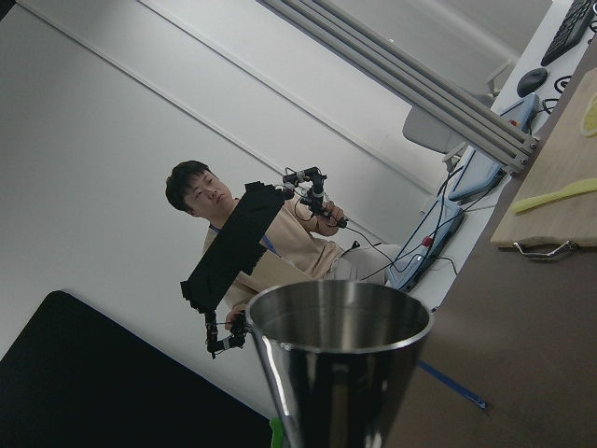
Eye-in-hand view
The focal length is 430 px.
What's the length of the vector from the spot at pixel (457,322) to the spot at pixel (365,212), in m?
Roughly 2.103 m in a straight line.

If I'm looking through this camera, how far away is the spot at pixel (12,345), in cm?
Around 233.8 cm.

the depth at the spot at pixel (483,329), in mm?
577 mm from the camera.

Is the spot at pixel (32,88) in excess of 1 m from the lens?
Yes.

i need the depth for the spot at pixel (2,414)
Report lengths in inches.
It's 89.5 in away.

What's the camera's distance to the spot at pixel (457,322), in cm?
64.8 cm or so.

